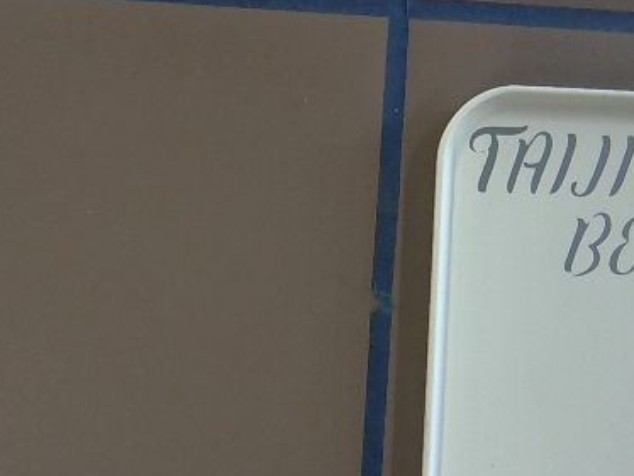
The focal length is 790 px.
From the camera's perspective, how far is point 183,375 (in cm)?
36.3

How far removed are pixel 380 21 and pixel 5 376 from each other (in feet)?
0.776

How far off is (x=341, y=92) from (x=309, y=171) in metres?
0.039

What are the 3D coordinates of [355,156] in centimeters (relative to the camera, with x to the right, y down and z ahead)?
(1.7, -3.8, 36.4)

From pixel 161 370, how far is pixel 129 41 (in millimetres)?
151

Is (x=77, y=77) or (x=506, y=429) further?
(x=506, y=429)

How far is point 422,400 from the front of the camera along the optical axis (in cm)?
37.6

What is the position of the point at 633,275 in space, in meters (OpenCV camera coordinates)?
(0.147, 0.017, 0.381)

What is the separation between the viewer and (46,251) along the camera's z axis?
0.352 m

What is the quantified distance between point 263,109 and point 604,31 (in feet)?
0.533

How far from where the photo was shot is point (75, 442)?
1.179 ft

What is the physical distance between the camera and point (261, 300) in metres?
0.364

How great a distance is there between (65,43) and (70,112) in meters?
0.031

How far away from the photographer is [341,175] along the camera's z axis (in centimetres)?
36.4

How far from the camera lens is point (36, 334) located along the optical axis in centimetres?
35.4

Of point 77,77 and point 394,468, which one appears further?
point 394,468

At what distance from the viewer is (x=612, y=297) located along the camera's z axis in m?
0.380

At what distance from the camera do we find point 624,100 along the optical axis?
371 millimetres

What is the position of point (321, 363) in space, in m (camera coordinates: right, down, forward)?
(0.002, 0.058, 0.369)

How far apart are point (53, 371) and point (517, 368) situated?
215 millimetres
